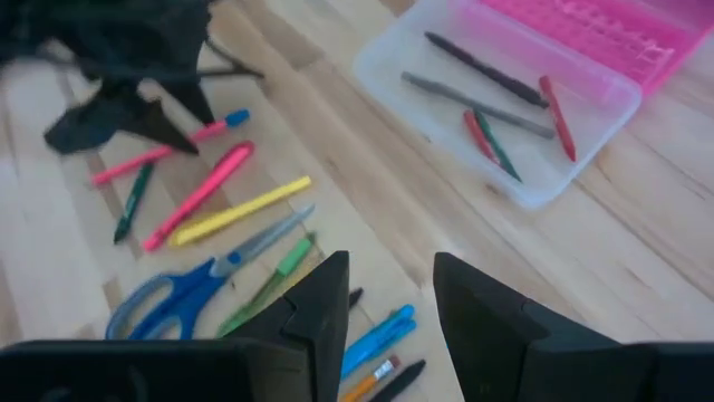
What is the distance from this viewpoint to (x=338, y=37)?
0.410 meters

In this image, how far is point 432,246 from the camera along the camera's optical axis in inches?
11.64

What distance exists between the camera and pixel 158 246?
33.0cm

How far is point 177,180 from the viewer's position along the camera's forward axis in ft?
1.174

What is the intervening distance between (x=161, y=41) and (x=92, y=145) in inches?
3.75

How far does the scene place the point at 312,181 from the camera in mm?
336

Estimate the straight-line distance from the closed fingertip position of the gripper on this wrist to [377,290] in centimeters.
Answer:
18.5

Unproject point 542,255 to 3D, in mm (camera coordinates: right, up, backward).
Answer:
(143, -39, -281)

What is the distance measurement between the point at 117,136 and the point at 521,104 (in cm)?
41.8

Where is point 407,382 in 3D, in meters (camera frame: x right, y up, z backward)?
(0.035, -0.124, -0.253)

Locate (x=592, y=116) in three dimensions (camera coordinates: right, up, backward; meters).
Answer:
(0.206, 0.077, -0.316)

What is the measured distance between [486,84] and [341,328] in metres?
0.326

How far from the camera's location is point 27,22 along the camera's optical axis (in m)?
0.245

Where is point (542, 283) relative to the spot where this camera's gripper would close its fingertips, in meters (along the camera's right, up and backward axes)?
(0.129, -0.041, -0.163)

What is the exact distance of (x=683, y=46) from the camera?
1.064ft

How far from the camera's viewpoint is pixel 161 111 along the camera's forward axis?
30.6 centimetres

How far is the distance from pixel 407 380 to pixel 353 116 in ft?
0.783

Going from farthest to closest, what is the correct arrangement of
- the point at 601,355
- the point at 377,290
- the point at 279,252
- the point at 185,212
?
the point at 185,212, the point at 279,252, the point at 377,290, the point at 601,355

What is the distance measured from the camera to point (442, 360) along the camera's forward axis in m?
0.260

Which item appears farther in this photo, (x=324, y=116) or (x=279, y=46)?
(x=279, y=46)

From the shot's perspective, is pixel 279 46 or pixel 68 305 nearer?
pixel 68 305

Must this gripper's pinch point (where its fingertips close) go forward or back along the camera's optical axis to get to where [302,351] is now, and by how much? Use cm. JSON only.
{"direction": "back", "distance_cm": 5.5}

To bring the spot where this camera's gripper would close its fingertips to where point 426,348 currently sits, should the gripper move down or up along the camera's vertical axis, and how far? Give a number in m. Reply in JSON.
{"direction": "down", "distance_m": 0.087}

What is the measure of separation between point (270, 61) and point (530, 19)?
0.282 meters

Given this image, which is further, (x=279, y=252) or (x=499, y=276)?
(x=279, y=252)

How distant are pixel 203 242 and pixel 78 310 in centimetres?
12.1

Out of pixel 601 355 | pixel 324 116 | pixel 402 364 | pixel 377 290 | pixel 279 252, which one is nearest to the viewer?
pixel 601 355
